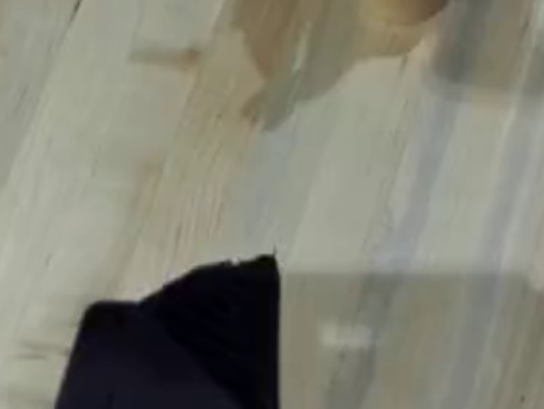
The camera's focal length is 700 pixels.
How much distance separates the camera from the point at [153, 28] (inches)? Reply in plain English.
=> Relative to the camera, the point at [153, 28] sits at a depth of 17.8 inches.
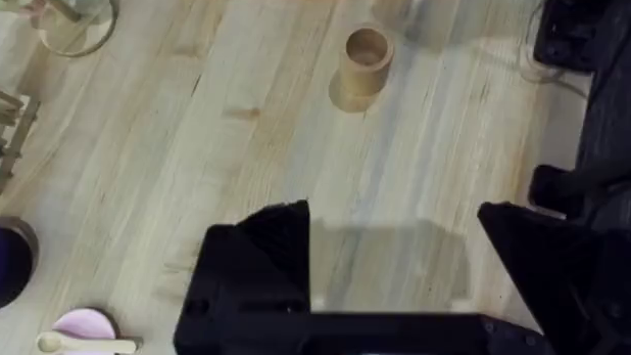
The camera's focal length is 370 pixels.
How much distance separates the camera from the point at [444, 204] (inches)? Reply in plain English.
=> Relative to the camera, the point at [444, 204] sits at a depth of 16.2 inches.
